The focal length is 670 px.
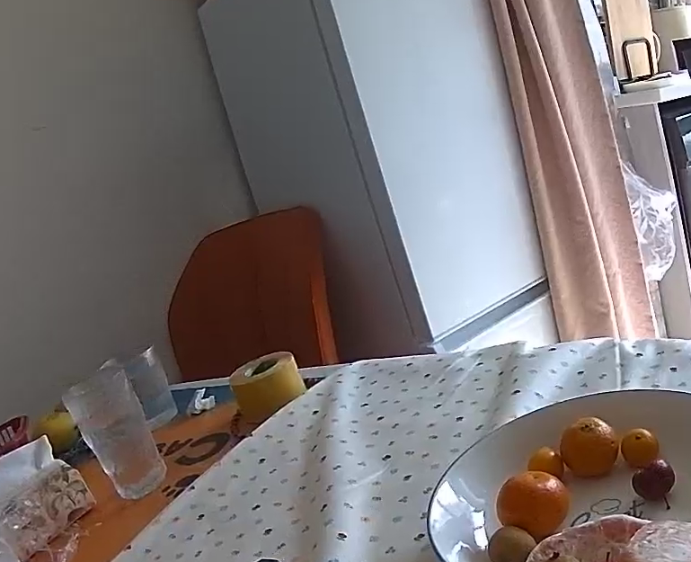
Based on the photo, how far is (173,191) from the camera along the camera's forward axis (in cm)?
154.2

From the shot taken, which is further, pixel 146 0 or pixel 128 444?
pixel 146 0

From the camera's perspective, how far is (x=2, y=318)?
1331 millimetres

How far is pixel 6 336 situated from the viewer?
1.33m

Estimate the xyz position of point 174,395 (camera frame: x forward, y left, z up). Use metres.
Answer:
(0.930, 0.248, -0.152)

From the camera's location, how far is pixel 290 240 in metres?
1.37

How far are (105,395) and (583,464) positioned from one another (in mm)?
467

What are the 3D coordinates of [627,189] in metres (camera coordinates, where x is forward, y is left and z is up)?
(1.410, -0.620, 0.223)

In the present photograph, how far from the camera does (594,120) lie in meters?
1.32

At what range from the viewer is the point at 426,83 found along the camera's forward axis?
1.21 meters

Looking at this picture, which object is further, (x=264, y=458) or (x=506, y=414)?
(x=264, y=458)

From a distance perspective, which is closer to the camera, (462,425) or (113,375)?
(462,425)

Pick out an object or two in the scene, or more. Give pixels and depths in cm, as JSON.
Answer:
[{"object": "red fruit", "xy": [653, 480], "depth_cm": 35.3}]

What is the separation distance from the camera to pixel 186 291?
1.52 m

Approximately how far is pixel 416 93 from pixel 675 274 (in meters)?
0.87

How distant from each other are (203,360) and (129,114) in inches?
23.30

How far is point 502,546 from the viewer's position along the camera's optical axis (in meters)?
0.34

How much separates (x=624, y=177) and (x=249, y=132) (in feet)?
2.77
